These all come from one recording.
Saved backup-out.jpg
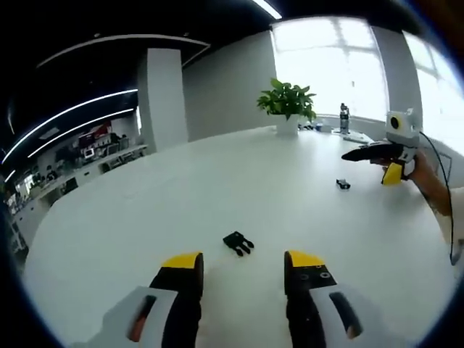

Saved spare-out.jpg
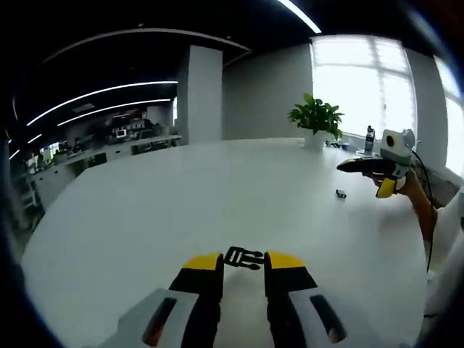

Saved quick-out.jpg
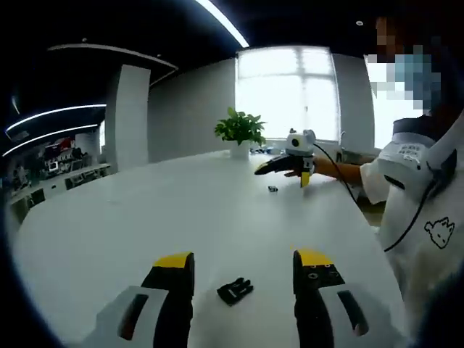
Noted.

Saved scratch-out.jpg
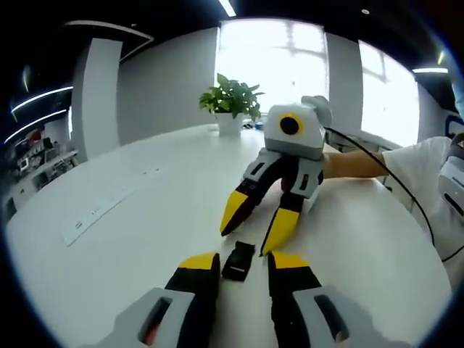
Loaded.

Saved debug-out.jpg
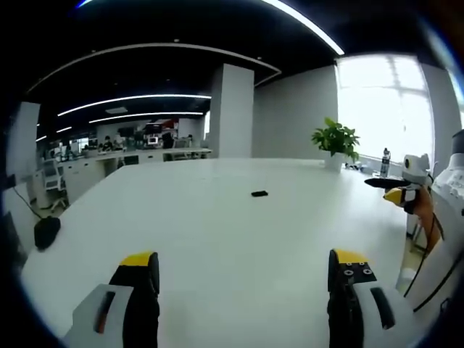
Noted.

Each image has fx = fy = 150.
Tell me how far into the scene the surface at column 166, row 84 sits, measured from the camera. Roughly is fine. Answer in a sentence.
The surface at column 166, row 84 has a depth from the camera of 349 centimetres.
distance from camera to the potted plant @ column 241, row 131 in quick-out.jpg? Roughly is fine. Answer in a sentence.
The distance between the lens and the potted plant @ column 241, row 131 in quick-out.jpg is 102 centimetres.
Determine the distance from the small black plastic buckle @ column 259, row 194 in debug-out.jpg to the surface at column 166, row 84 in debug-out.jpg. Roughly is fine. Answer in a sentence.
The distance separating the small black plastic buckle @ column 259, row 194 in debug-out.jpg and the surface at column 166, row 84 in debug-out.jpg is roughly 478 centimetres.
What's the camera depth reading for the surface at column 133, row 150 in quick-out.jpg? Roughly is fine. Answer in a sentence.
The camera is separated from the surface at column 133, row 150 in quick-out.jpg by 274 centimetres.
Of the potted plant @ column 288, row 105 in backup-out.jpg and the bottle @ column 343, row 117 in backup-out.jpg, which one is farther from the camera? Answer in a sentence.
Measured from the camera, the farther of the bottle @ column 343, row 117 in backup-out.jpg and the potted plant @ column 288, row 105 in backup-out.jpg is the bottle.
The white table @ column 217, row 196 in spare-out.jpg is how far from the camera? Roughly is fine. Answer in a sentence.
Measured from the camera, the white table @ column 217, row 196 in spare-out.jpg is 29 centimetres away.
